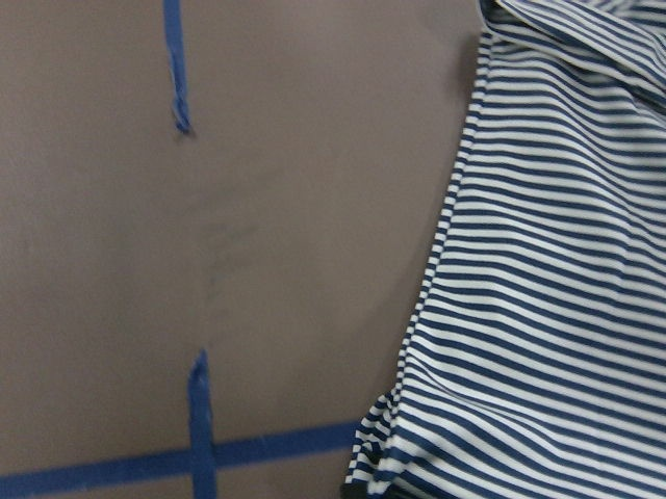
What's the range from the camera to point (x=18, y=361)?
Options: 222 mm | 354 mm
222 mm
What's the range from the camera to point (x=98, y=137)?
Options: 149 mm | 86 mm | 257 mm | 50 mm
257 mm
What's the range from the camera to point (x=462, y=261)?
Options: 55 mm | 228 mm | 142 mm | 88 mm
228 mm
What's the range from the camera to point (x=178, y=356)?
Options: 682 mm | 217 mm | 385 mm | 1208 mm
217 mm
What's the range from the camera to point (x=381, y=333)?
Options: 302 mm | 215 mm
215 mm
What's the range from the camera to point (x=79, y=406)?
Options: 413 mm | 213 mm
213 mm
